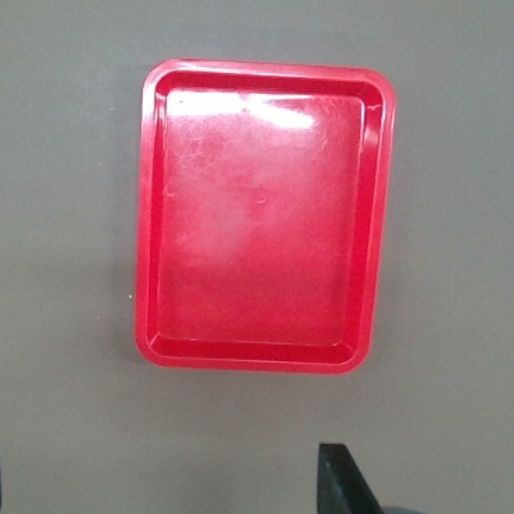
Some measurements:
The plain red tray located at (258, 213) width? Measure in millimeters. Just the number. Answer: 263
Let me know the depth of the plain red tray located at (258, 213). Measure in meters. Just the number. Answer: 0.607
